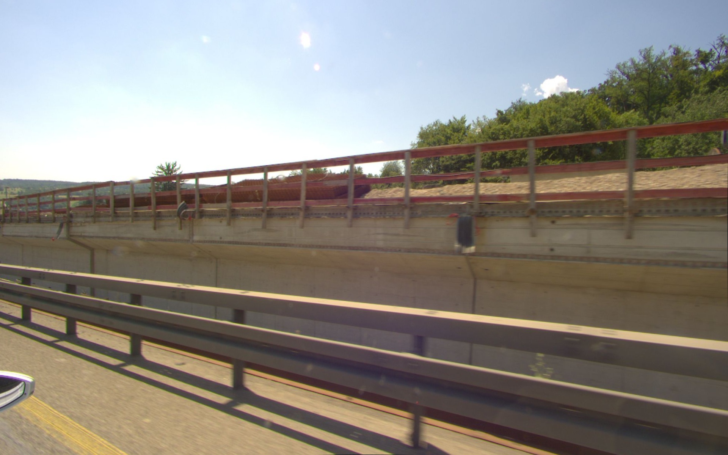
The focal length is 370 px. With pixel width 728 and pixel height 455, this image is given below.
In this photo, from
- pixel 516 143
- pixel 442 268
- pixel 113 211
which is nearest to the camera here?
pixel 516 143

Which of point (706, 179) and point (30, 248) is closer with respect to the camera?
point (706, 179)

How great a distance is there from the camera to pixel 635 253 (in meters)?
6.86

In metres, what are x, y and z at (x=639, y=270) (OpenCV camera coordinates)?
(5.13, 0.64, 6.93)

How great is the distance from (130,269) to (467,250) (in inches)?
667

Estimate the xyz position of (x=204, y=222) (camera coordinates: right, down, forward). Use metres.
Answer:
(-5.64, -0.42, 13.15)

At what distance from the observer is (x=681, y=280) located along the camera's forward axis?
6.87 meters

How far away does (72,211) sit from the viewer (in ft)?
64.2

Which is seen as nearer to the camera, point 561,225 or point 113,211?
point 561,225

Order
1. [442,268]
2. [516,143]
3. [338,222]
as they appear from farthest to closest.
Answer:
[338,222], [442,268], [516,143]

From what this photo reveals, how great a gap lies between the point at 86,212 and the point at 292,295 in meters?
12.5

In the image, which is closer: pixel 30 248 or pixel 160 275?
pixel 160 275

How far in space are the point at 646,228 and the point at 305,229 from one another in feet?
26.0

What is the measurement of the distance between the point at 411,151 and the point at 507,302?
4.22 m

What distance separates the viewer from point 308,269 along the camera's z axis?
12208 mm

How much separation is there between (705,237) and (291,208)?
9.32 metres

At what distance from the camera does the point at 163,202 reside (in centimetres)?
1540

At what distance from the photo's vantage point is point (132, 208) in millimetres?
15194

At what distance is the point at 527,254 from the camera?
7.76 m

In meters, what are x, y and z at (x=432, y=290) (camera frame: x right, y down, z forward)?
(1.84, 1.45, 10.00)

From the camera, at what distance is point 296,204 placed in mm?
10830

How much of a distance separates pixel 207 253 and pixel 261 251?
341cm

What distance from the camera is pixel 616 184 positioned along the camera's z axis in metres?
8.76
